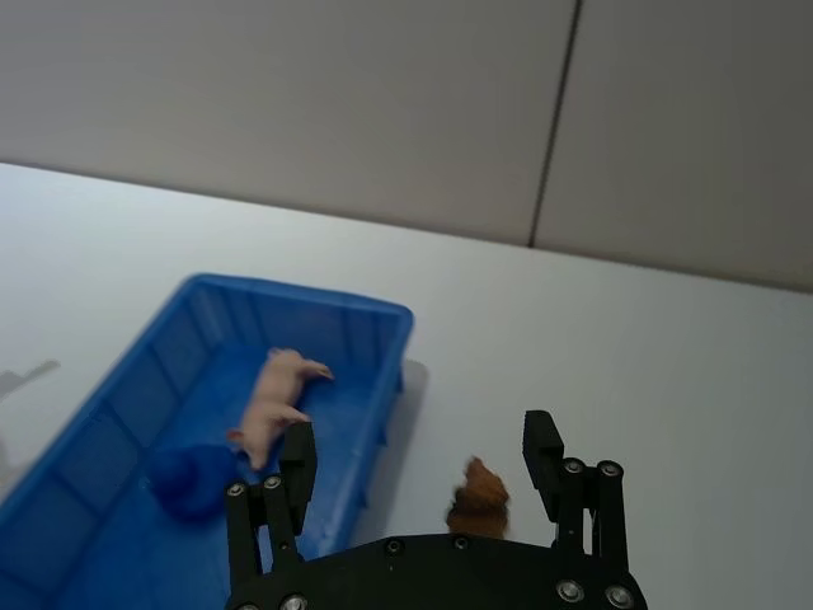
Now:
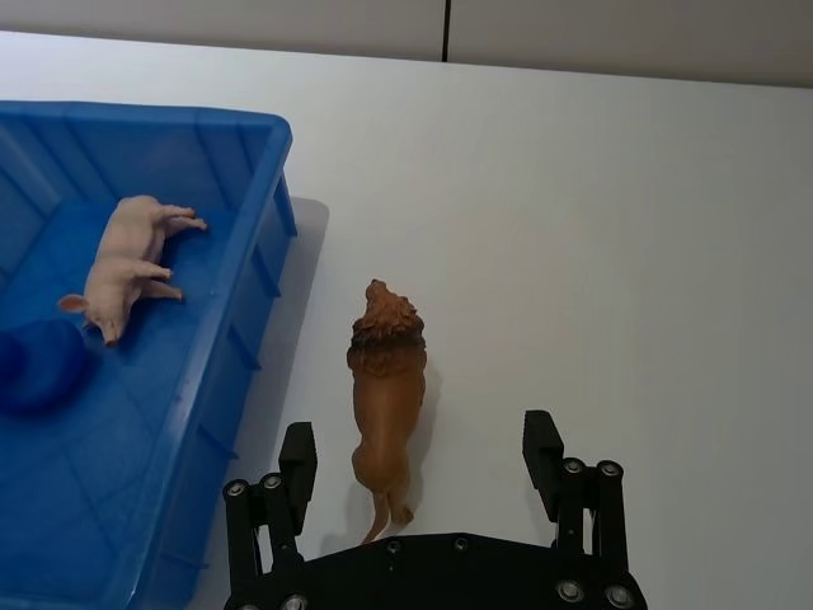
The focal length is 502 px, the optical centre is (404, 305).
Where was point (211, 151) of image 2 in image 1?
[349, 324]
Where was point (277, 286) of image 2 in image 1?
[385, 437]
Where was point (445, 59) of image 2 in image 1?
[532, 245]
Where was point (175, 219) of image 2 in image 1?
[313, 371]
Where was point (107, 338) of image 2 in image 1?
[254, 465]
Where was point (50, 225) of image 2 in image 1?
[213, 360]
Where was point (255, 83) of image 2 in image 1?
[376, 253]
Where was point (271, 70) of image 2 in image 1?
[389, 243]
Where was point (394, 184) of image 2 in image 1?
[485, 356]
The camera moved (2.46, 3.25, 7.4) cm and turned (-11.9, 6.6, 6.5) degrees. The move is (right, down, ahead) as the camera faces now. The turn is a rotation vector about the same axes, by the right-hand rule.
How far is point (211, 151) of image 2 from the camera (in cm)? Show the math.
In image 1: (349, 324)
Lens distortion: small
With the camera's turn undone = (349, 324) rotated by (11.9, -6.6, -6.5) degrees = (285, 228)
Disparity in y = 228 - 151 = 77 px
Pixels from centre = 228 - 305 = -77 px
Depth = (focal length × move down - pixels from centre × move ahead) / disparity = (502 × 3.25 - (-77) × 7.4) / 77 = (1631.5 - (-569.8)) / 77 = 2201.3 / 77 = 28.6 cm
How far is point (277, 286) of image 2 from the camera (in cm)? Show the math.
In image 1: (385, 437)
Lens distortion: small
With the camera's turn undone = (385, 437) rotated by (11.9, -6.6, -6.5) degrees = (337, 335)
Disparity in x = 337 - 277 = 60 px
Pixels from centre = 337 - 404 = -67 px
Depth = (focal length × move right - pixels from centre × move ahead) / disparity = (502 × 2.46 - (-67) × 7.4) / 60 = (1234.92 - (-495.8)) / 60 = 1730.72 / 60 = 28.8 cm
